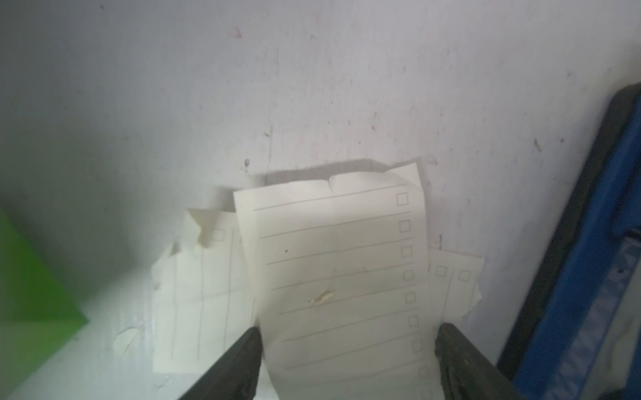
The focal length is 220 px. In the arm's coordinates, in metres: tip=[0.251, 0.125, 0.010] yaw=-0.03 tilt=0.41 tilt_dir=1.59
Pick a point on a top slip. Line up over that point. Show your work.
Top slip: pixel (340, 270)
Going straight down, the gripper lands at: (345, 336)
Error right in the picture ≈ -0.003 m
Error up in the picture ≈ 0.027 m
Picture right, in the arm's axes = (cos(yaw), sin(yaw)) = (cos(-0.03), sin(-0.03)) = (1.000, -0.030)
Picture up, in the arm's axes = (-sin(yaw), cos(yaw)) = (0.030, 1.000)
Move = error right · picture right + error up · picture up = -0.003 · (1.000, -0.030) + 0.027 · (0.030, 1.000) = (-0.002, 0.027) m
New position = tip + move = (0.251, 0.125) + (-0.002, 0.027) = (0.249, 0.152) m
Distance to move = √((-0.002)² + 0.027²) = 0.027 m
Lined up before the move (within 0.02 m)? 0.027 ≥ 0.02, so no
